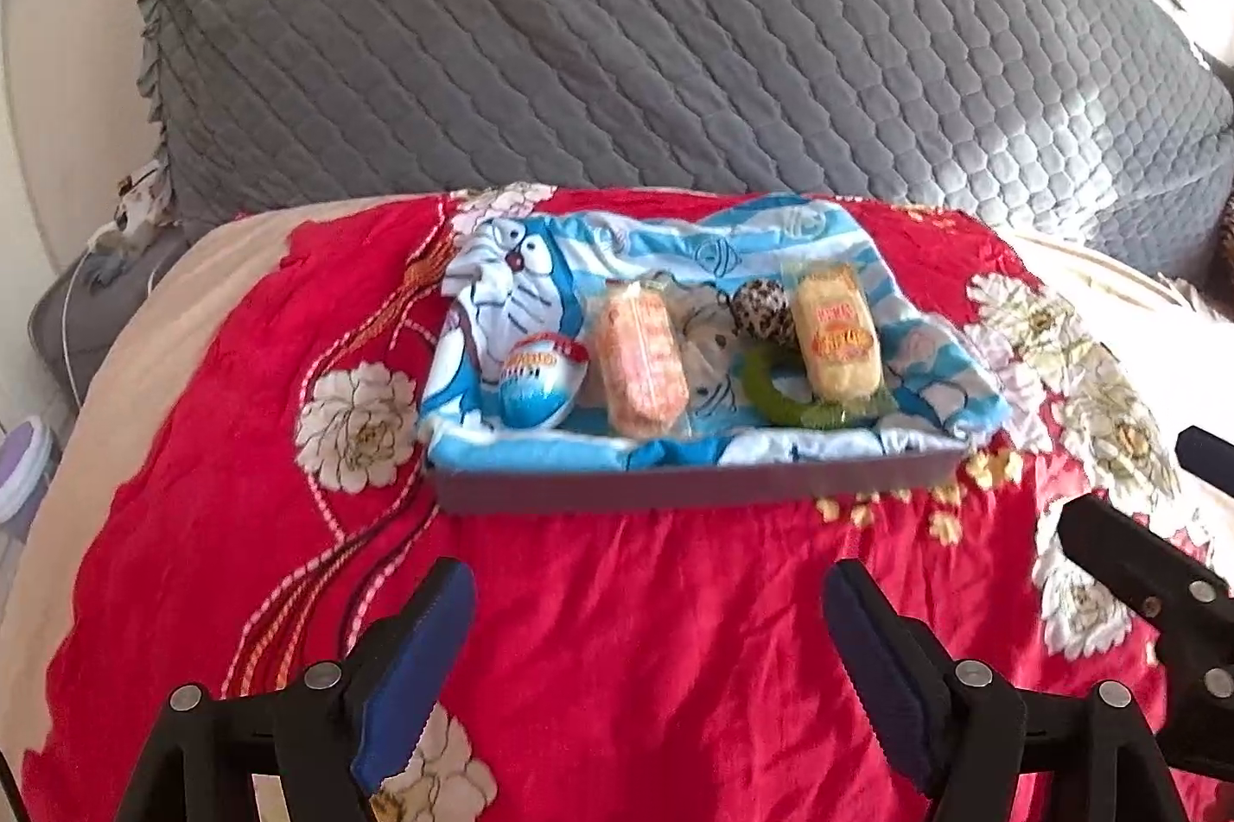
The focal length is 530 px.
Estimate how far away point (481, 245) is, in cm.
35.6
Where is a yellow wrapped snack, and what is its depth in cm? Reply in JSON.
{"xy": [836, 333], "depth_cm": 28.0}
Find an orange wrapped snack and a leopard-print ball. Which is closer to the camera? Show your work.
Orange wrapped snack: at (643, 357), depth ~ 27.6 cm
Leopard-print ball: at (764, 316), depth ~ 33.3 cm
Compare the depths: 27.6 < 33.3
Answer: orange wrapped snack
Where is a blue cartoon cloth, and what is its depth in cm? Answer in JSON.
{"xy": [524, 280], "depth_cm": 37.4}
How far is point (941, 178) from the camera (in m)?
0.610
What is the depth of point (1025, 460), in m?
0.287
